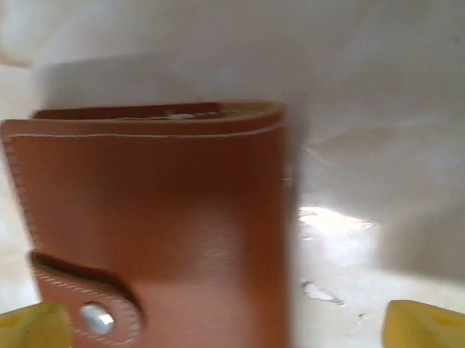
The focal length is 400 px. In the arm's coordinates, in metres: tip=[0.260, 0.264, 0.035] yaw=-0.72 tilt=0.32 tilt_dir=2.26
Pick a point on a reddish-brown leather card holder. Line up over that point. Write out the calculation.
Reddish-brown leather card holder: at (156, 204)
Where the gripper would land: (233, 305)
Gap right in the image ~ -0.018 m
Gap up in the image ~ 0.025 m
Image right, in the arm's axes = (cos(yaw), sin(yaw)) = (cos(-0.72), sin(-0.72)) = (0.752, -0.659)
Image up, in the arm's axes = (-sin(yaw), cos(yaw)) = (0.659, 0.752)
Move = gap right * image right + gap up * image up = -0.018 * (0.752, -0.659) + 0.025 * (0.659, 0.752) = (0.003, 0.031) m
New position = tip + move = (0.260, 0.264) + (0.003, 0.031) = (0.263, 0.295) m
Distance to move = sqrt(0.003**2 + 0.031**2) = 0.031 m
Already lined up (within 0.02 m)? 0.031 >= 0.02, so no
